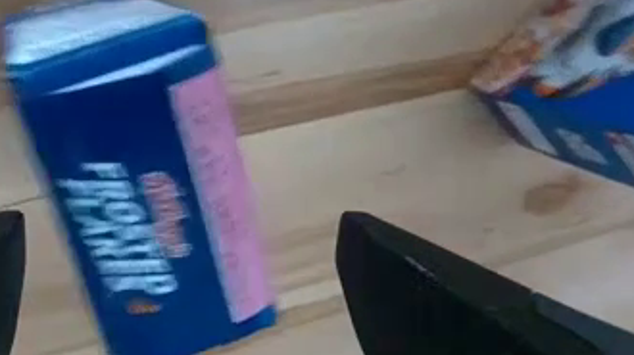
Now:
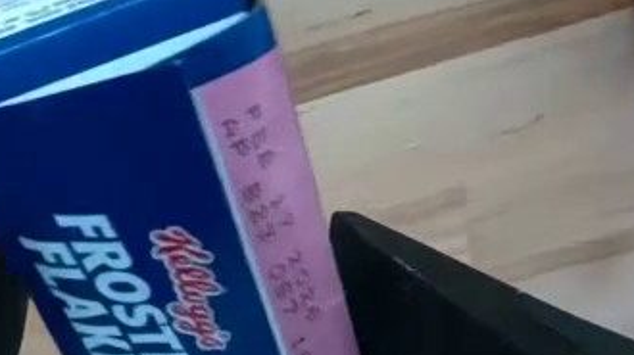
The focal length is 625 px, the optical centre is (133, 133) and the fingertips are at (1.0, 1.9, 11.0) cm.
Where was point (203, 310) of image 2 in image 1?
[173, 228]
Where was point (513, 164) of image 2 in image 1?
[386, 199]
